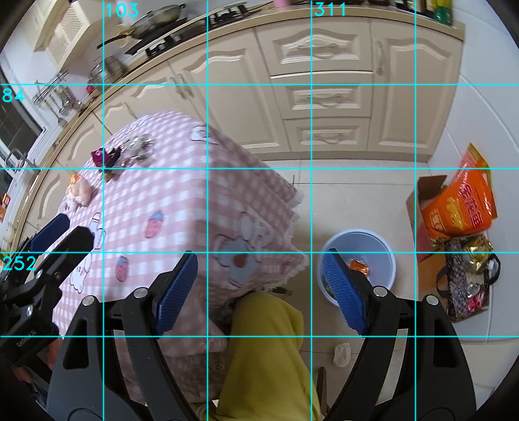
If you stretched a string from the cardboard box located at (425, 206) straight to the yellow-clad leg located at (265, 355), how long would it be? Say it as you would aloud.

eighty-three centimetres

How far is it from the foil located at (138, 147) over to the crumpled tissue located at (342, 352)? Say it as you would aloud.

eighty-six centimetres

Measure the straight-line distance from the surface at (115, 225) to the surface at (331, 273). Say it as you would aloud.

twenty-six centimetres

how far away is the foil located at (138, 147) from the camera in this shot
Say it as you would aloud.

twenty-eight centimetres

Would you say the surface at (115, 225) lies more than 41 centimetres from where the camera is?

no

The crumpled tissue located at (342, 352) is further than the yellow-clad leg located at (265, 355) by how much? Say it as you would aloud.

twenty-seven centimetres

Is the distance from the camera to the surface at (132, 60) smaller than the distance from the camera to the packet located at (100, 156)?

no

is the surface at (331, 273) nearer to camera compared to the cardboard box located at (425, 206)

yes

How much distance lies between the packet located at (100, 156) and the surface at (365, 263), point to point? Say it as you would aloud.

eighty-six centimetres

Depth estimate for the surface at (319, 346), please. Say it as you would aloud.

sixty centimetres

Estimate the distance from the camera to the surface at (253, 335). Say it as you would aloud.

twenty-nine centimetres

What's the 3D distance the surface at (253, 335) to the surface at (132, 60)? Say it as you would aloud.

one hundred eighty-eight centimetres

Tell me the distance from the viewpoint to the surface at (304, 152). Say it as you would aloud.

one hundred three centimetres

